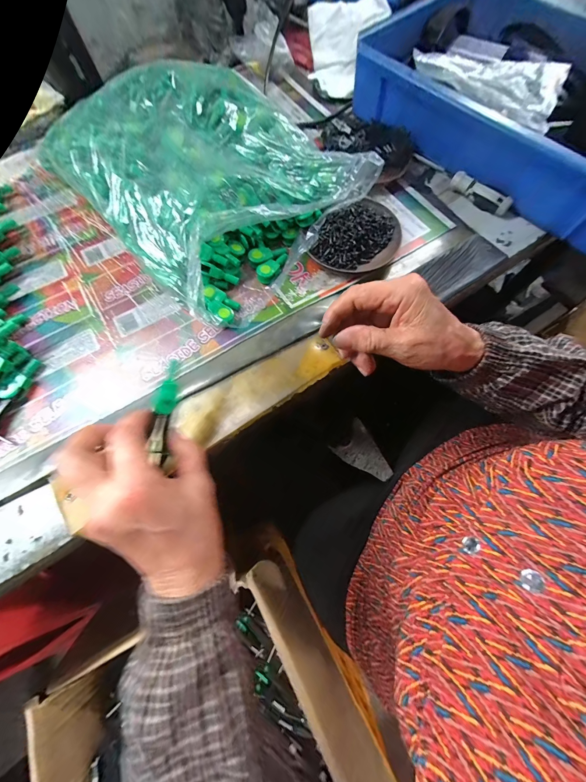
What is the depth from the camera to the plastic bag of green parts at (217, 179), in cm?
32.3
